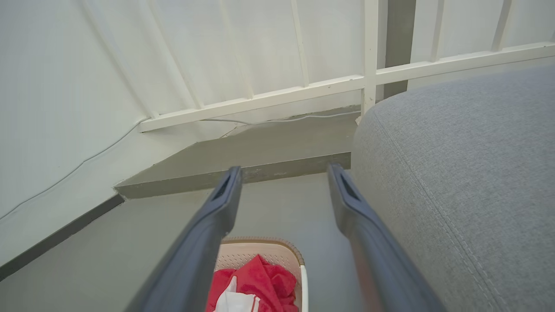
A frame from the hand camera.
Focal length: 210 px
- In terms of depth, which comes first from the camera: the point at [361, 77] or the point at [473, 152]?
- the point at [473, 152]
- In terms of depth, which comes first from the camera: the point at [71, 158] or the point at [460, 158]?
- the point at [460, 158]
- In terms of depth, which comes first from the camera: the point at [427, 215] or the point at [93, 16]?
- the point at [427, 215]
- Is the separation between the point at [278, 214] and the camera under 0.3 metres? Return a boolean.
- false
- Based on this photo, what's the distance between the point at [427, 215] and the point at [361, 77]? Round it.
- 0.56 metres
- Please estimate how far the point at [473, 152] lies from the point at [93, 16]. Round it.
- 0.95 metres
